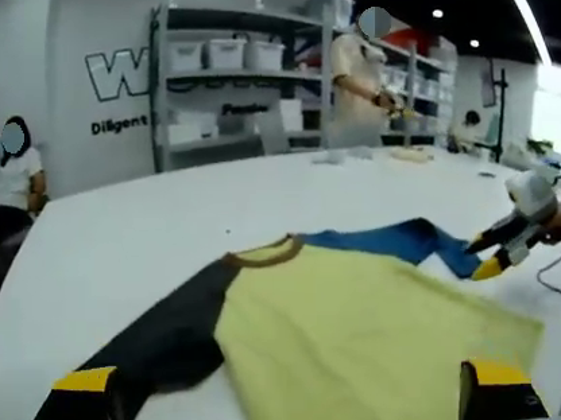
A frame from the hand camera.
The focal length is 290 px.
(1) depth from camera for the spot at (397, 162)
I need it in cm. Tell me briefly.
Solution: The spot at (397, 162) sits 121 cm from the camera.
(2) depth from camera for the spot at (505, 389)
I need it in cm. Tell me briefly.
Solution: The spot at (505, 389) sits 5 cm from the camera.
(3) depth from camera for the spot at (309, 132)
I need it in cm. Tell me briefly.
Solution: The spot at (309, 132) sits 256 cm from the camera.
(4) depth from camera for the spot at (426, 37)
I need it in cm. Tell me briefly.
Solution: The spot at (426, 37) sits 403 cm from the camera.
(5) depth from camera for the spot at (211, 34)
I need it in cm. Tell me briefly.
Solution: The spot at (211, 34) sits 237 cm from the camera.
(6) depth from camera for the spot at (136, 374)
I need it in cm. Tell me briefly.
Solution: The spot at (136, 374) sits 21 cm from the camera.
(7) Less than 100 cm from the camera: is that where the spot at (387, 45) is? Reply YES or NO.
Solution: NO.
